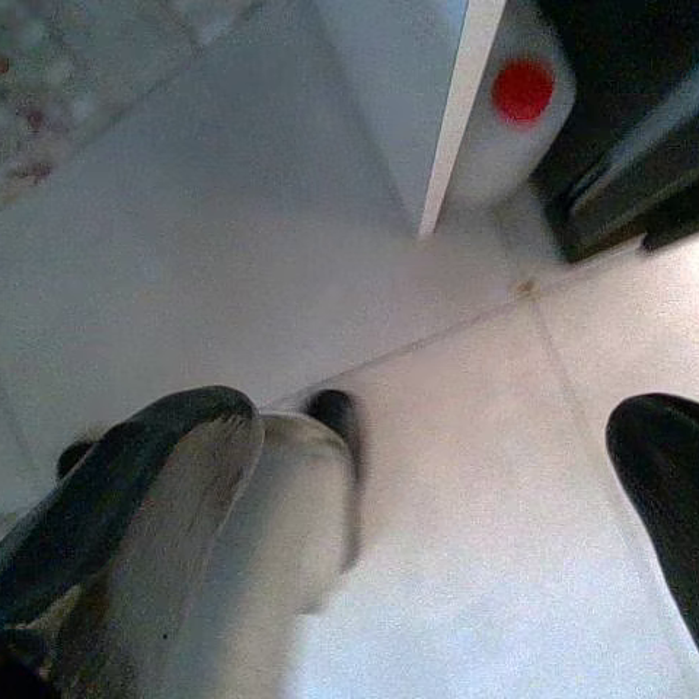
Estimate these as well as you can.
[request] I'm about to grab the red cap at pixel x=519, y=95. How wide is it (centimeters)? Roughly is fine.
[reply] 4
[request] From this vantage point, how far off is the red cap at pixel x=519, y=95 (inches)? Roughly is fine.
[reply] 16
